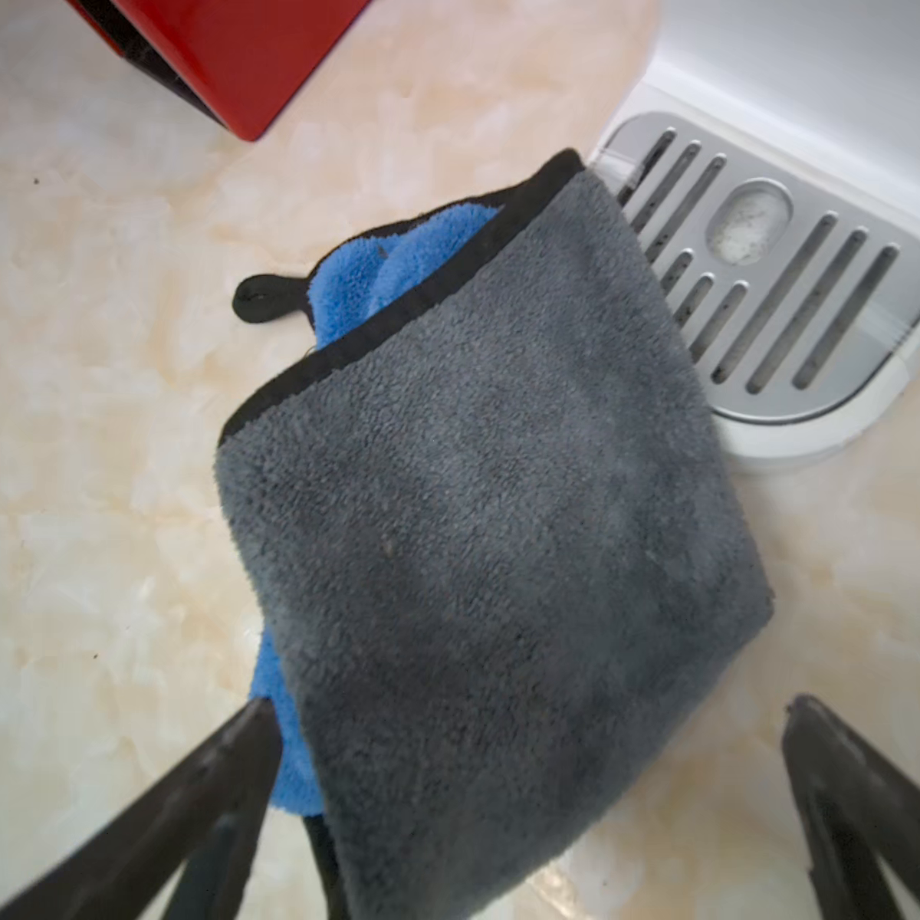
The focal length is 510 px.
the cloth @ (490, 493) side-to-side offset from the gripper axis (centimeters):
1.1 left
the cloth observed depth (centimeters):
12.9
Image up/down needed from the gripper's centerline for the cloth:
up
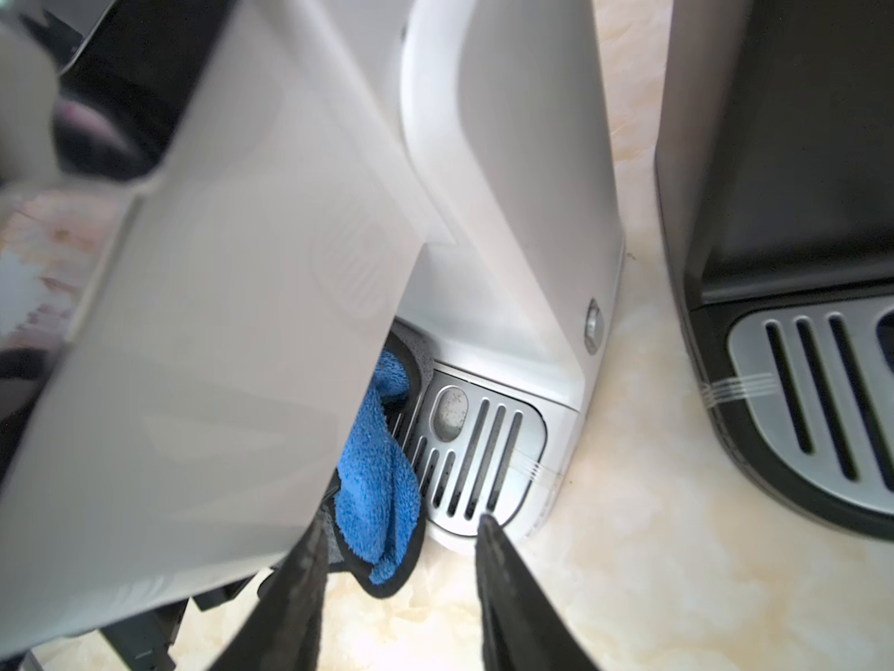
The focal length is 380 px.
the drip tray @ (476, 453) side-to-side offset from the gripper axis (centimeters):
3.7 right
the drip tray @ (476, 453) observed depth (centimeters):
19.5
